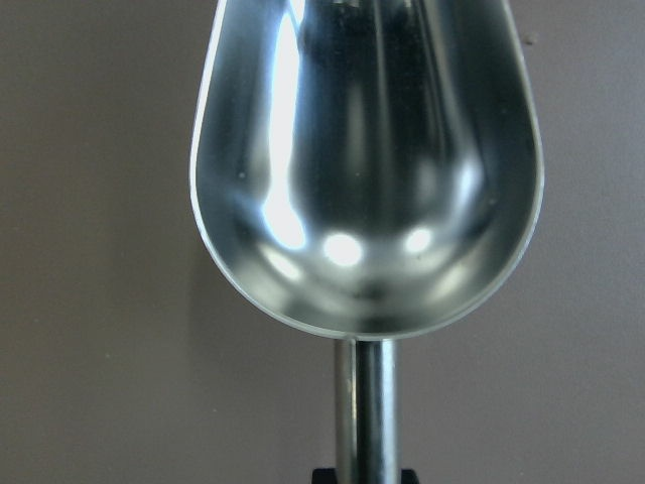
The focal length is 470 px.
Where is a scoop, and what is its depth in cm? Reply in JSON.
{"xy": [368, 178], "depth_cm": 14.7}
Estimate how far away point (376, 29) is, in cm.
14.7
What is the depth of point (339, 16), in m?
0.147
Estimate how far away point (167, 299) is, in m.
0.230
